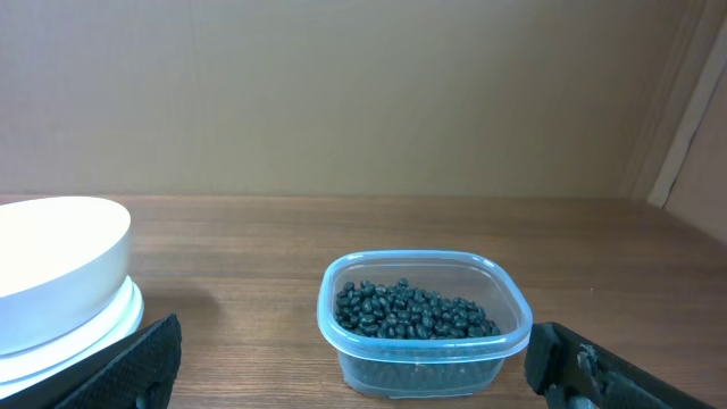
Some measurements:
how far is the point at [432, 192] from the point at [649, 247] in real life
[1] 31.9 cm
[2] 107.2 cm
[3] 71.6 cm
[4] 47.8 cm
[1] 31.9 cm
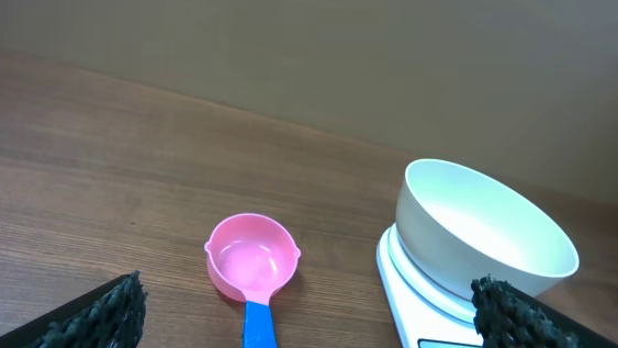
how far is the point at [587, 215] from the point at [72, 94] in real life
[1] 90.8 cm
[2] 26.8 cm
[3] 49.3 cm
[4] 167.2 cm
[1] 90.8 cm
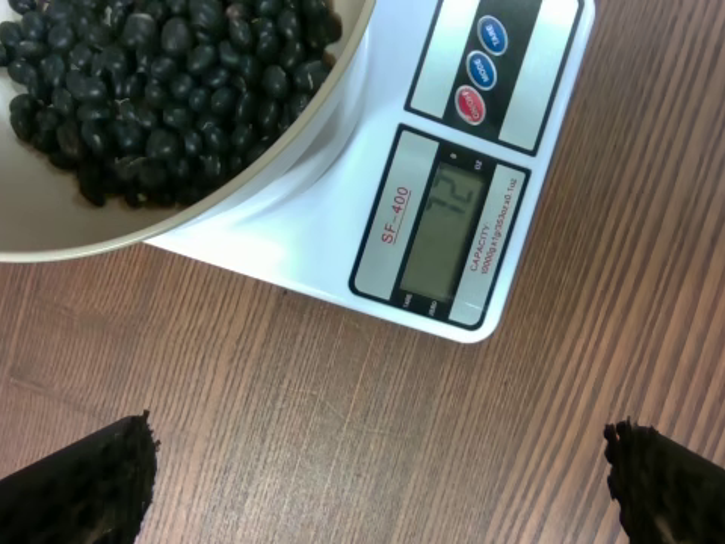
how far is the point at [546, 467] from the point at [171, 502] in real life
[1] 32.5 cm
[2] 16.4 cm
[2] 16.4 cm
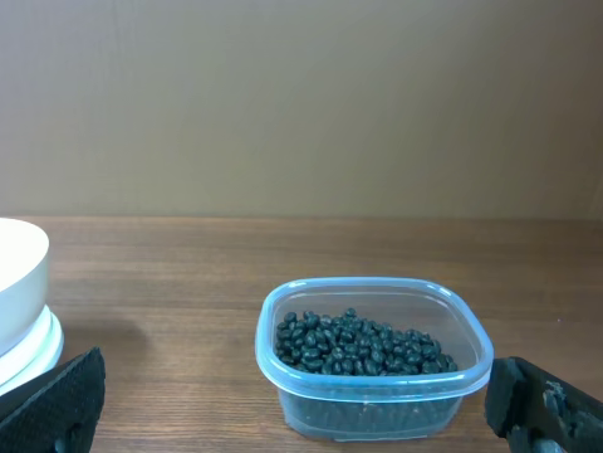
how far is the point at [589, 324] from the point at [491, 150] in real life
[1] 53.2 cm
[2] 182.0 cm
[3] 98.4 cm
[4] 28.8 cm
[4] 28.8 cm
